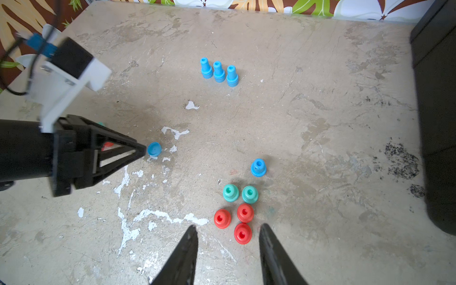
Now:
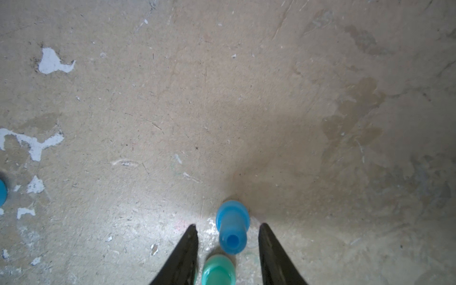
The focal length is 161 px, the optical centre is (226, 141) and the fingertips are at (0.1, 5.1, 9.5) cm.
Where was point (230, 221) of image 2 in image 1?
[257, 171]
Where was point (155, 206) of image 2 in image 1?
[222, 162]
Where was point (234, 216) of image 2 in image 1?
[258, 169]
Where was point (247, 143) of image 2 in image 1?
[266, 139]
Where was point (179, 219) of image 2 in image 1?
[233, 169]
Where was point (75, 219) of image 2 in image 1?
[186, 164]
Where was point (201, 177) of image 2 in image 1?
[245, 151]
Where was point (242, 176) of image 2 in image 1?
[263, 153]
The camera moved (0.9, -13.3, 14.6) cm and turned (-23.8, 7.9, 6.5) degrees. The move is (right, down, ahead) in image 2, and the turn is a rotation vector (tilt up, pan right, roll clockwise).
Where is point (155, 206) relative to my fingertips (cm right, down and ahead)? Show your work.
Same point in image 1: (222, 162)
Lens distortion: small
Corrected for the turn = (222, 162) rotated by (23.8, -7.9, -6.5) degrees = (197, 95)
Parallax in y = 95 − 206 = -111 px
Pixels from centre = 95 − 141 = -46 px
Depth = (focal length × move down − pixels from centre × move ahead) ÷ parallax = (161 × (-13.3) − (-46) × 14.6) ÷ (-111) = (-2141.3 − (-671.6)) ÷ (-111) = -1469.7 ÷ (-111) = 13.2 cm
Right of the camera ≈ -5.9 cm
Down from the camera ≈ 4.9 cm
Offset = (right, down, depth) − fingertips = (-5.9, 4.9, 13.2) − (0.1, 5.1, 9.5) = (-6.0, -0.2, 3.7) cm
If I closed now, would that point be between the fingertips? no
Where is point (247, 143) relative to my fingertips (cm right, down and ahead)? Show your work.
Same point in image 1: (266, 139)
Lens distortion: small
Corrected for the turn = (266, 139) rotated by (23.8, -7.9, -6.5) degrees = (241, 65)
Parallax in y = 65 − 143 = -78 px
Pixels from centre = 65 − 141 = -76 px
Depth = (focal length × move down − pixels from centre × move ahead) ÷ parallax = (161 × (-13.3) − (-76) × 14.6) ÷ (-78) = (-2141.3 − (-1109.6)) ÷ (-78) = -1031.7 ÷ (-78) = 13.2 cm
Right of the camera = (x − centre x) × depth ÷ focal length = (247 − 226) × 13.2 ÷ 161 = 1.7 cm
Down from the camera = (y − centre y) × depth ÷ focal length = (143 − 141) × 13.2 ÷ 161 = 0.2 cm
Offset = (right, down, depth) − fingertips = (1.7, 0.2, 13.2) − (0.1, 5.1, 9.5) = (1.6, -4.9, 3.7) cm
If I closed now, would that point be between the fingertips? no
